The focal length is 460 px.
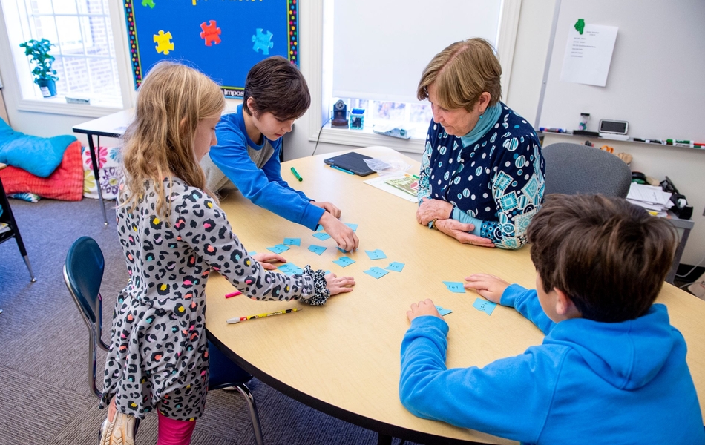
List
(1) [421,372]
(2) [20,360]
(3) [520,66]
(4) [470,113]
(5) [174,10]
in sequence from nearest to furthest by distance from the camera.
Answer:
(1) [421,372] → (4) [470,113] → (2) [20,360] → (3) [520,66] → (5) [174,10]

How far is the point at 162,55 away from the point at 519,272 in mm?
3360

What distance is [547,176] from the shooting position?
6.40 feet

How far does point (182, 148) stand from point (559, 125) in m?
2.53

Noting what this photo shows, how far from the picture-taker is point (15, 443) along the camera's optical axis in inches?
67.2

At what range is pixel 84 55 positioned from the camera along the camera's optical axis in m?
4.05

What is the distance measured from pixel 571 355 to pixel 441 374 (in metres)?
0.23

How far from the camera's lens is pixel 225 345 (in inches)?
40.9

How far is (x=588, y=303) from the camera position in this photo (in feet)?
2.50

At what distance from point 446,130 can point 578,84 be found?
1668 mm

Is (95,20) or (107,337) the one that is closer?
(107,337)

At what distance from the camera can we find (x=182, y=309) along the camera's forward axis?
1.06 meters

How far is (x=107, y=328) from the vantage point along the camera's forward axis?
2291mm

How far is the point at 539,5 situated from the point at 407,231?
1.95 meters

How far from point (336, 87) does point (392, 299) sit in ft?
8.13

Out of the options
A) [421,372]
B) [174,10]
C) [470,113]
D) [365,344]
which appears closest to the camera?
[421,372]

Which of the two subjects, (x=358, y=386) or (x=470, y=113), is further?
(x=470, y=113)

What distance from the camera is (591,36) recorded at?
104 inches

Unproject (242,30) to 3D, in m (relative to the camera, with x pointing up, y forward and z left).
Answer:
(1.41, 3.36, 0.81)

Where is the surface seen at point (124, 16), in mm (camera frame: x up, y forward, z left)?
(1611, 3590, 1785)

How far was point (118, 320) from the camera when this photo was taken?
112 centimetres

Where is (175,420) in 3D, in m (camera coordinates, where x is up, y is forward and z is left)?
(-0.51, 1.18, 0.45)

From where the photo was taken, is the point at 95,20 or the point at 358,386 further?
the point at 95,20
